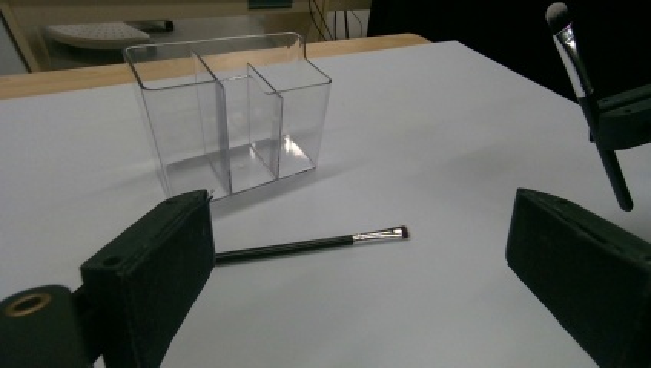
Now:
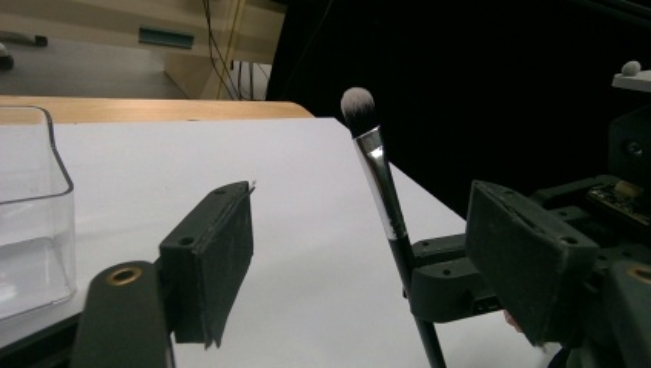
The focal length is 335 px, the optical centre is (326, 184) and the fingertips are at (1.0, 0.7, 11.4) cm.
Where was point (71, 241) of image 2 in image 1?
[319, 133]
